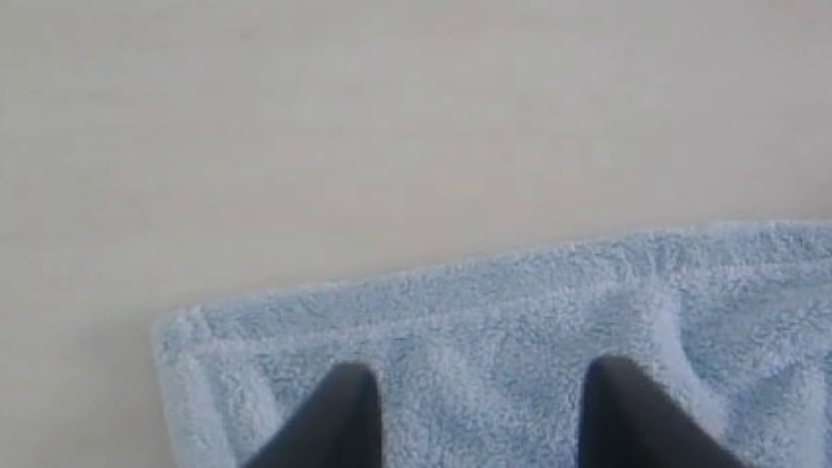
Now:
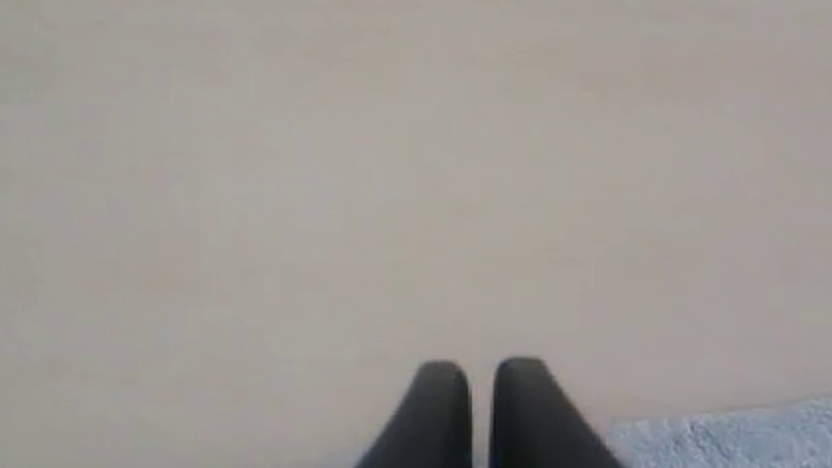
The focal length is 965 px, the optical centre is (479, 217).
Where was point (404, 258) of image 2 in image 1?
[652, 16]
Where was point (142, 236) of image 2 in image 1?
[452, 6]
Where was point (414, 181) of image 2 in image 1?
out of view
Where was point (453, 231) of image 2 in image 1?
out of view
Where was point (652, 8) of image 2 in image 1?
out of view
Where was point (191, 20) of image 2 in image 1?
out of view
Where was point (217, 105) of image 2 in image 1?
out of view
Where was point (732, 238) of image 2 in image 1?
out of view
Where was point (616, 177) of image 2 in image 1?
out of view
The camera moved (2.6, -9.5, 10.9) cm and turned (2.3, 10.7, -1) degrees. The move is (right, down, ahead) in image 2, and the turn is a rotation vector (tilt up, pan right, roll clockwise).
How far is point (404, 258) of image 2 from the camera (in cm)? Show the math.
Same point in image 1: (652, 16)
Lens distortion: small
Corrected for the turn = (652, 16) rotated by (-2.3, -10.7, 1) degrees = (472, 60)
Shift in y = 60 − 258 = -198 px
Pixels from centre = 60 − 217 = -157 px
Depth = (focal length × move down − pixels from centre × move ahead) / shift = (965 × (-9.5) − (-157) × 10.9) / (-198) = (-9167.5 − (-1711.3)) / (-198) = -7456.2 / (-198) = 37.7 cm
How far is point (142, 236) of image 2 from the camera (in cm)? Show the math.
Same point in image 1: (452, 6)
Lens distortion: small
Corrected for the turn = (452, 6) rotated by (-2.3, -10.7, 1) degrees = (273, 40)
Shift in y = 40 − 236 = -196 px
Pixels from centre = 40 − 217 = -177 px
Depth = (focal length × move down − pixels from centre × move ahead) / shift = (965 × (-9.5) − (-177) × 10.9) / (-196) = (-9167.5 − (-1929.3)) / (-196) = -7238.2 / (-196) = 36.9 cm
